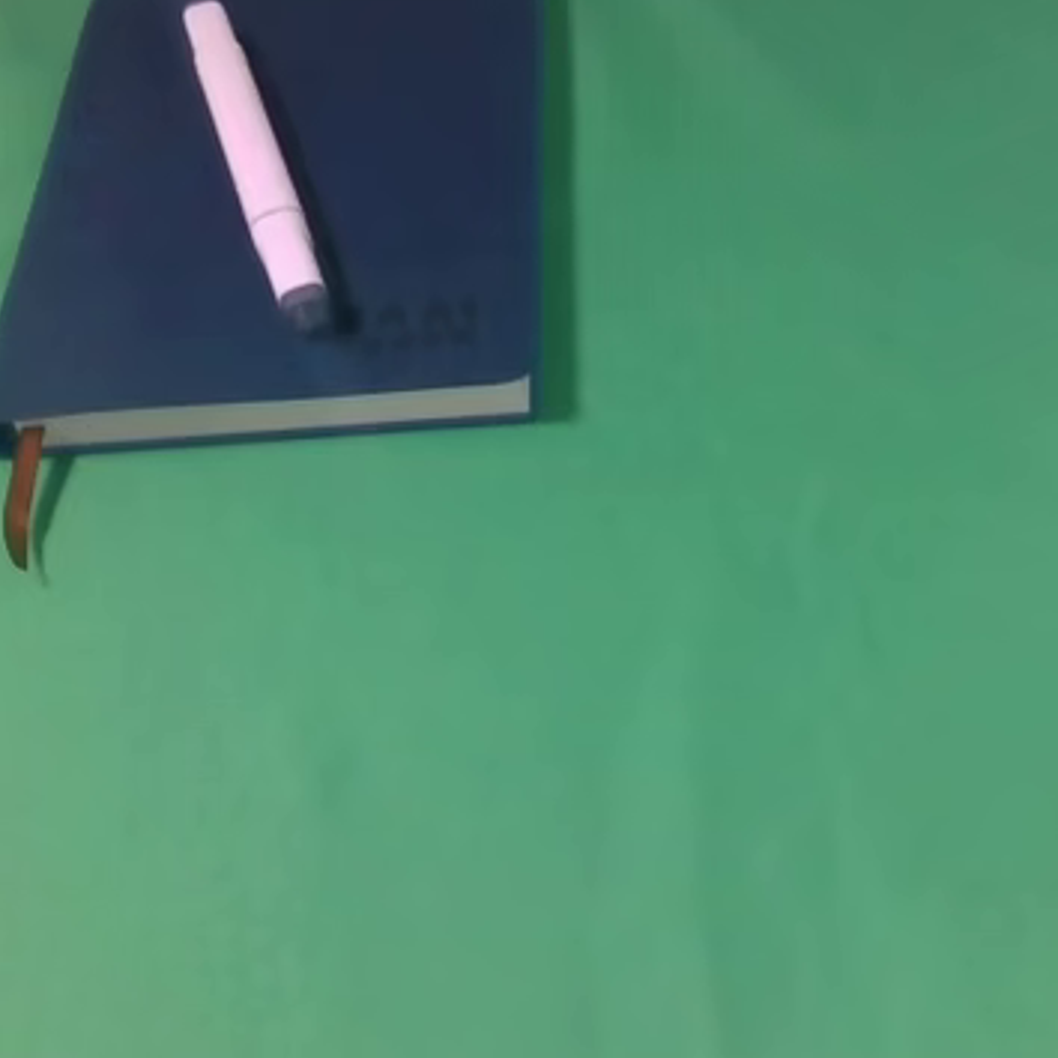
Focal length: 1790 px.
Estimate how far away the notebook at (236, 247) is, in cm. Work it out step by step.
Actual size ≈ 15.9 cm
Edges: (14, 271), (543, 216)
Apparent size = √((543 − 14)² + (271 − 216)²) = 532 px
Depth = focal length × actual size / apparent size = 1790 × 15.9 / 532 = 53.5 cm
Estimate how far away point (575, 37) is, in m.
0.614
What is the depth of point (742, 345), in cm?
50.6
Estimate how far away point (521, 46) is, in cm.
58.3
